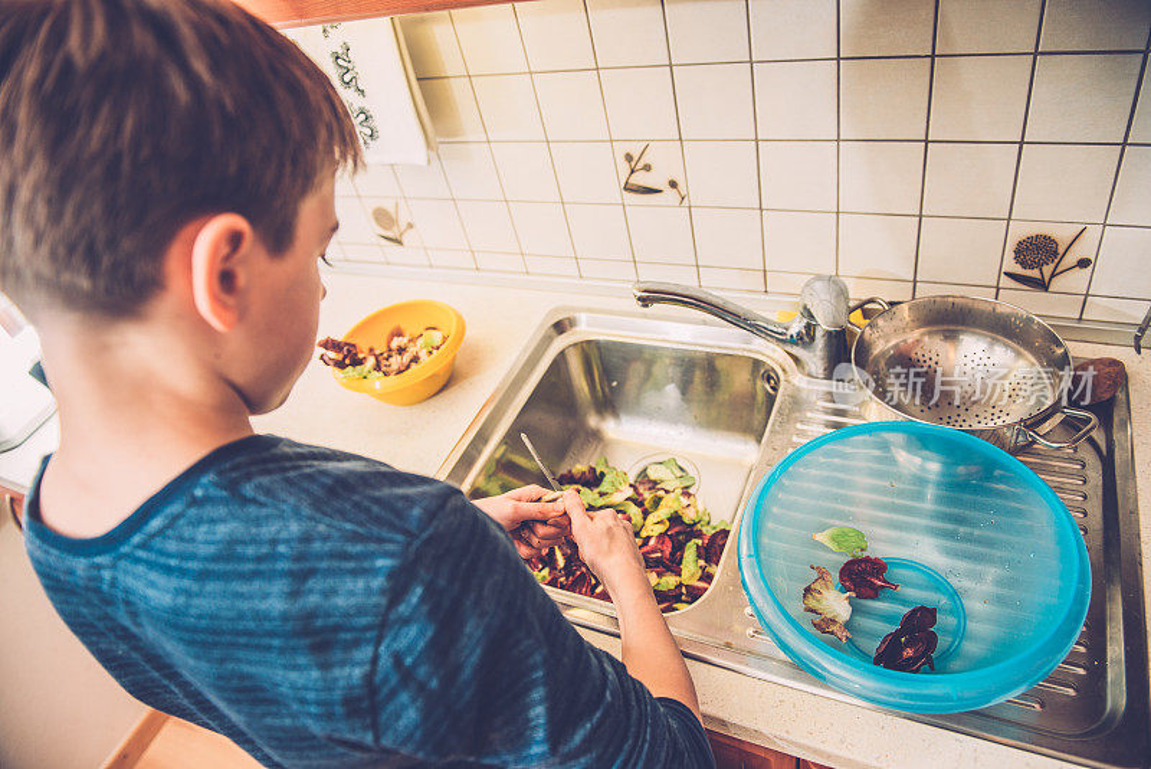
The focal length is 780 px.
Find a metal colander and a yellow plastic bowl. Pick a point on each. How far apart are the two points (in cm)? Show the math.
Metal colander: pixel (967, 369), depth ≈ 86.5 cm
Yellow plastic bowl: pixel (417, 373), depth ≈ 104.8 cm
Difference across the image ≈ 64.9 cm
Depth difference = 104.8 − 86.5 = 18.3 cm
Straight-line distance = √(difference across the image² + depth difference²) = √(64.9² + 18.3²) = 67.4 cm
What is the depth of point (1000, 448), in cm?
78.0
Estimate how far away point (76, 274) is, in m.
0.46
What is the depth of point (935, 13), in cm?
76.2
